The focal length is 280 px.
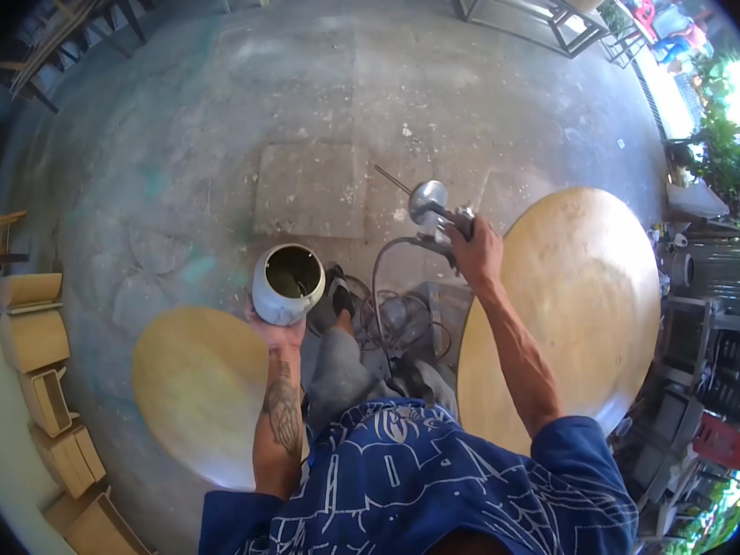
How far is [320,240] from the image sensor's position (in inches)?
47.48

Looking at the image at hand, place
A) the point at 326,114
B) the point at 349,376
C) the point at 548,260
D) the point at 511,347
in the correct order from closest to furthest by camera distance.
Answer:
the point at 511,347, the point at 349,376, the point at 548,260, the point at 326,114

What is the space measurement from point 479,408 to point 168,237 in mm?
1566

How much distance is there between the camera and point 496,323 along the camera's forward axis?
15.21 inches

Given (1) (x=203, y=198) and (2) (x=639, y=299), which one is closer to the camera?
(2) (x=639, y=299)

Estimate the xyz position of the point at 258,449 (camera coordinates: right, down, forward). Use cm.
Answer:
(-16.6, 25.2, 33.7)

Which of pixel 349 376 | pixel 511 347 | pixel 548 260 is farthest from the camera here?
pixel 548 260

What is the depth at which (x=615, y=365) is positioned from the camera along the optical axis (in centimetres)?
79.5

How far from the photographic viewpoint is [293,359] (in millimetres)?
469

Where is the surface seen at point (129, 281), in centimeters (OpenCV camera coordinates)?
(-133.6, 1.3, 114.9)

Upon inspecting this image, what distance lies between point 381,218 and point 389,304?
386 millimetres

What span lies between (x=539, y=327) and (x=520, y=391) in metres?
0.497

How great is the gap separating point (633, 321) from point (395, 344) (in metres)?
1.105

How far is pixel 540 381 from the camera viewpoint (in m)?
0.319

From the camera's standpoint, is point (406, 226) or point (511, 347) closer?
point (511, 347)

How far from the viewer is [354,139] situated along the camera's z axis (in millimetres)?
1186

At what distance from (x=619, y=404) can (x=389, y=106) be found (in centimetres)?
177.9

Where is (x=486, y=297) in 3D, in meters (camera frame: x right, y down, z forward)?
(0.169, 0.028, 0.387)

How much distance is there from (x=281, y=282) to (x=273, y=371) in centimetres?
16.6

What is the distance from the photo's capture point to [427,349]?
1.262 metres

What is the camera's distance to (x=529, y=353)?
1.145ft

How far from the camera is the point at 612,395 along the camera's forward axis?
795mm

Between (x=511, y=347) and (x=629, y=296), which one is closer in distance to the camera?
(x=511, y=347)
